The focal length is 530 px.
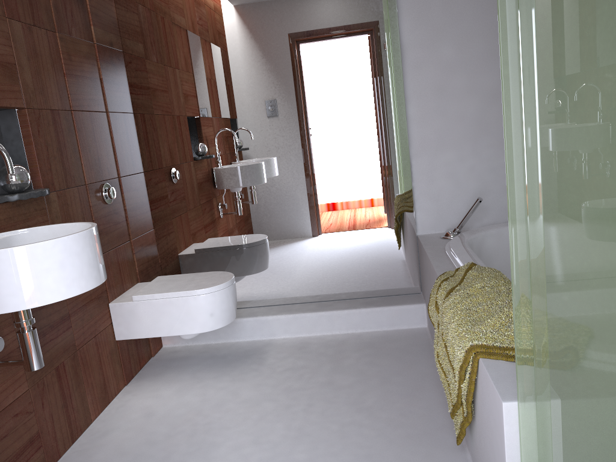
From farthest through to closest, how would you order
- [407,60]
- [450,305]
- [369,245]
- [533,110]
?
[369,245]
[407,60]
[450,305]
[533,110]

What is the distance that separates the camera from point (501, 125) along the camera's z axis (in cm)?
272

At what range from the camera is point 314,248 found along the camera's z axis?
9.56 ft

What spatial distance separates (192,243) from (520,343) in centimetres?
218

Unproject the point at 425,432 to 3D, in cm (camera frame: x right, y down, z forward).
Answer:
(41, 70, 184)

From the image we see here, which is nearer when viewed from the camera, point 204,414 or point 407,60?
point 204,414

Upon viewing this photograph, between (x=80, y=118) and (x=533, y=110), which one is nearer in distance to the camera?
(x=533, y=110)

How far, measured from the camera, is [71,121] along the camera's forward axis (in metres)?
2.26

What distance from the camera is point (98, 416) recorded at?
2.24 m

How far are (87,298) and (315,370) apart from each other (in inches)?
41.0

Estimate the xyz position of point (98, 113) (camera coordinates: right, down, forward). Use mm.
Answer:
(-978, -546, 2490)

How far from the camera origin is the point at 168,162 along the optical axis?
2.90 m

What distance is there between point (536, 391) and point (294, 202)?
193 centimetres

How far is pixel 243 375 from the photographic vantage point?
2.47 m

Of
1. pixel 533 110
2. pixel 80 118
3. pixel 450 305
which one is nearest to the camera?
pixel 533 110

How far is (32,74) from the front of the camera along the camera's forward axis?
6.63 feet

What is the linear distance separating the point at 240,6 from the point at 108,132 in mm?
916

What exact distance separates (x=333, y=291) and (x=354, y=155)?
0.75 metres

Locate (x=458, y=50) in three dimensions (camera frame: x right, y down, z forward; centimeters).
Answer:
(75, -90, 267)

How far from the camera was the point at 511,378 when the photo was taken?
124cm

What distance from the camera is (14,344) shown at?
178 centimetres

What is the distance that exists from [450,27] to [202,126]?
1360 mm
